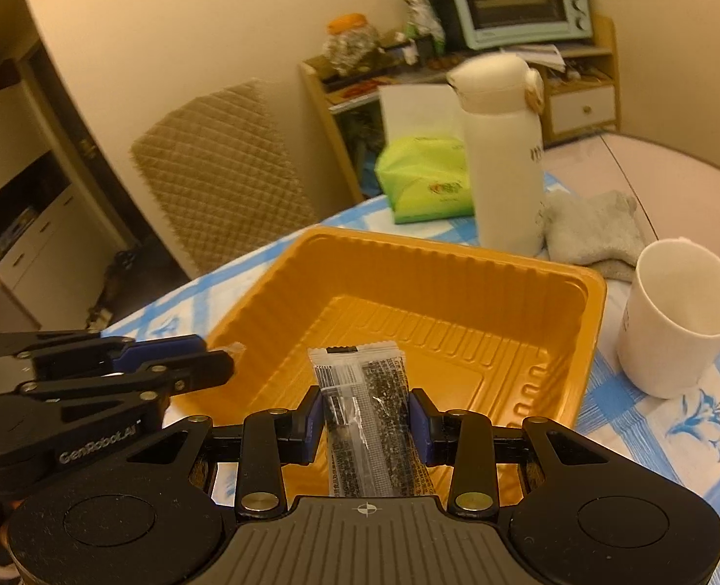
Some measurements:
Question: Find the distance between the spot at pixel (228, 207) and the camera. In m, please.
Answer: 1.020 meters.

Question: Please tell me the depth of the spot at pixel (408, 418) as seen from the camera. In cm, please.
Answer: 12.8 centimeters.

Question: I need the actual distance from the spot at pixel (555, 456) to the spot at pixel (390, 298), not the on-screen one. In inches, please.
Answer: 10.4 inches.

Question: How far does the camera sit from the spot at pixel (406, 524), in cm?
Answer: 5.0 centimeters.

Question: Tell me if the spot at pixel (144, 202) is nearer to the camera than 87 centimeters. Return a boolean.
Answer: False

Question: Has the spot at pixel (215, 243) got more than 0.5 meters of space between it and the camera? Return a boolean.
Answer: True

